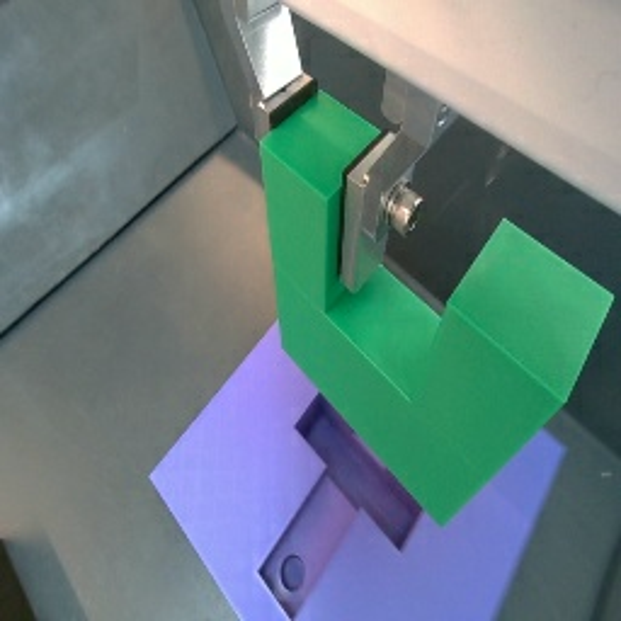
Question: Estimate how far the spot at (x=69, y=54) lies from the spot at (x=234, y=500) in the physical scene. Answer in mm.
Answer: ~414 mm

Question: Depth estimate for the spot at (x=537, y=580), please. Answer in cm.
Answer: ~30.4 cm

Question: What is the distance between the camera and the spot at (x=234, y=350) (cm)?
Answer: ~39.3 cm

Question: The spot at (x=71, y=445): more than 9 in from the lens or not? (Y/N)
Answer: Y

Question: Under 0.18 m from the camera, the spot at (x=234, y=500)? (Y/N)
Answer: N

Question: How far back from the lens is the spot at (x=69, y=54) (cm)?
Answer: ~42.5 cm

